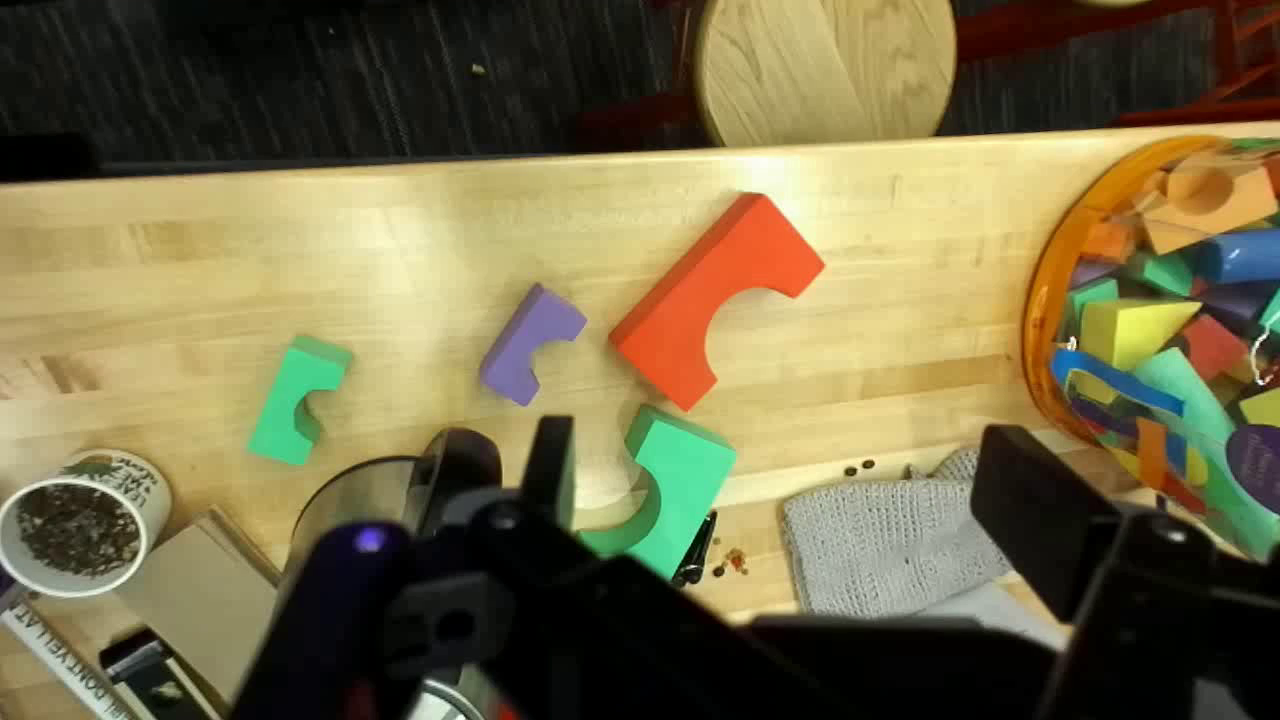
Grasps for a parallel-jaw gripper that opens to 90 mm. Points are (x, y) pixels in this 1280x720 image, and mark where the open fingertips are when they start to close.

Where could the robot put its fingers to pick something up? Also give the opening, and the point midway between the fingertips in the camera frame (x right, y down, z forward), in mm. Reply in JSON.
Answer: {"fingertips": [[654, 258], [720, 317]], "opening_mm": 71, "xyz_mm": [36, -54, 552]}

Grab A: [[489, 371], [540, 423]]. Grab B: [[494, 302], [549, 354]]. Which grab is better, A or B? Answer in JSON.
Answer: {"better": "B", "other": "finger_hits_object"}

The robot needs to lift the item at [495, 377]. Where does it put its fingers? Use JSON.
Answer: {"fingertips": [[489, 310], [558, 354]]}

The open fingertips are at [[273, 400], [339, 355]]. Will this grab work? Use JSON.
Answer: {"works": false, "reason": "too_narrow"}

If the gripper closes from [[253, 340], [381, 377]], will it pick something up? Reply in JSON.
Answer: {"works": true}

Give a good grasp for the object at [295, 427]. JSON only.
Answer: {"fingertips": [[260, 378], [325, 401]]}

